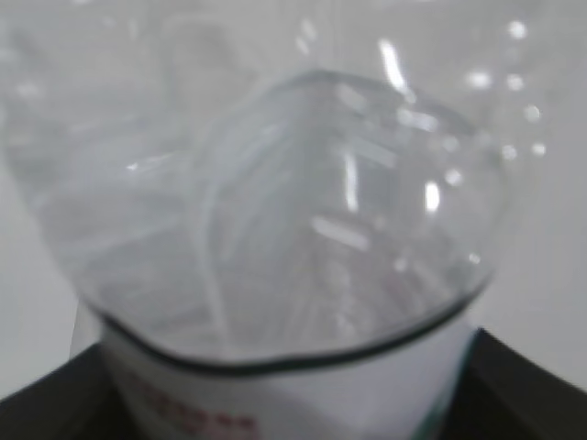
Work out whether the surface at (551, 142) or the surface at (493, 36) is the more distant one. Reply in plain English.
Between the surface at (551, 142) and the surface at (493, 36), the object deeper in the scene is the surface at (493, 36).
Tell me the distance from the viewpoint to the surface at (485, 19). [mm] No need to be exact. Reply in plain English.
The surface at (485, 19) sits 414 millimeters from the camera.
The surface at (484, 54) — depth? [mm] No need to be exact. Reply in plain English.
The range from the camera to the surface at (484, 54) is 412 millimeters.
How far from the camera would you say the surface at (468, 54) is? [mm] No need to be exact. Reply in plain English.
From the viewpoint of this photo, the surface at (468, 54) is 413 millimeters away.
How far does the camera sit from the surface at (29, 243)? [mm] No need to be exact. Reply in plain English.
The surface at (29, 243) sits 380 millimeters from the camera.
